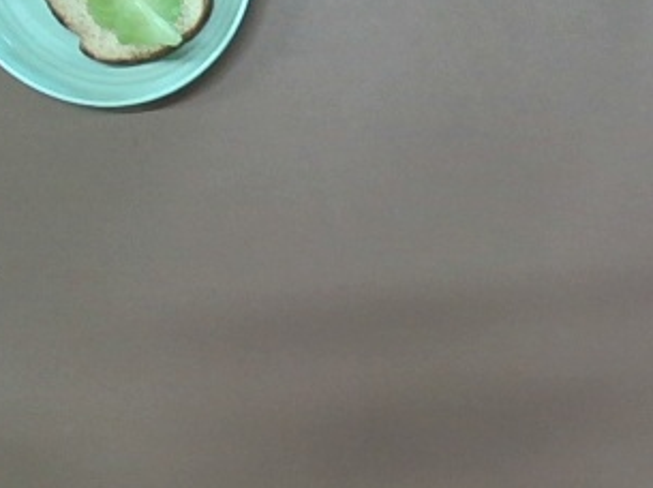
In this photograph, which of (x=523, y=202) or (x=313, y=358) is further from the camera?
(x=313, y=358)

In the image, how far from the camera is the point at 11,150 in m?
0.60

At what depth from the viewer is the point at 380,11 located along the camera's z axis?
1.813 ft

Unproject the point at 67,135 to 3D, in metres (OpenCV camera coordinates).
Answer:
(-0.172, -0.072, 0.597)

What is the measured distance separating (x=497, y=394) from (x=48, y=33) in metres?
0.39

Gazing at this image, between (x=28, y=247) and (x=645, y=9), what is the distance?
0.45 meters

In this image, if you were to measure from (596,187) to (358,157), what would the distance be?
162mm

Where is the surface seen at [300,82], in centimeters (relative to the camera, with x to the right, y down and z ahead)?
(-1.5, -10.7, 56.7)

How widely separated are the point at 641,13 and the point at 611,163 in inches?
3.89

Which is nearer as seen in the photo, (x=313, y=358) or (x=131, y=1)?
(x=131, y=1)

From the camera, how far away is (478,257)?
1.856 ft

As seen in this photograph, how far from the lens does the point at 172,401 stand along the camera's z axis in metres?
0.61

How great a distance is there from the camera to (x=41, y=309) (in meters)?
0.62

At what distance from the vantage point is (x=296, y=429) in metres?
0.60

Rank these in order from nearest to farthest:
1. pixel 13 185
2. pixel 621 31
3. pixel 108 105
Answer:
1. pixel 621 31
2. pixel 108 105
3. pixel 13 185

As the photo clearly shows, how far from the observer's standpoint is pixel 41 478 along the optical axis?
63.9cm

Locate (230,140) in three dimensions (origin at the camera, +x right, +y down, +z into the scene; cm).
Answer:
(-6.3, -6.9, 58.0)

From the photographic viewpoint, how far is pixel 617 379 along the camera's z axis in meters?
0.56

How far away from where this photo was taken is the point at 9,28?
579 mm

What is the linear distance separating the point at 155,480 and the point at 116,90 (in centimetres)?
27.9

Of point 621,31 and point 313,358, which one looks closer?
point 621,31

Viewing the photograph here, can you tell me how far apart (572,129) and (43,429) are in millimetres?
434

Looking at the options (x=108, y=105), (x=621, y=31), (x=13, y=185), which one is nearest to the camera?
(x=621, y=31)
